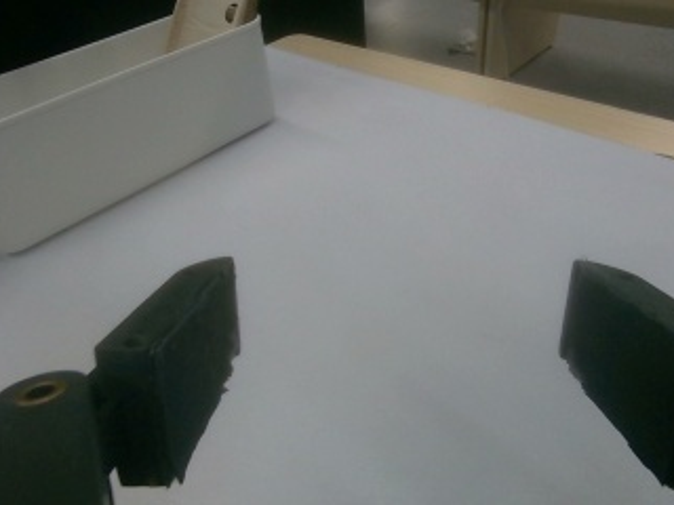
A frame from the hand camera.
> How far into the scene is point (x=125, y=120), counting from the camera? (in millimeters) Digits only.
357
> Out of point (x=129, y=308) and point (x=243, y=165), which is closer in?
point (x=129, y=308)
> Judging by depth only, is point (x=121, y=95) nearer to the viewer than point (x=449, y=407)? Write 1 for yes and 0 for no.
0
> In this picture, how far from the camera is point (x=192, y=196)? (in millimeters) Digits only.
382
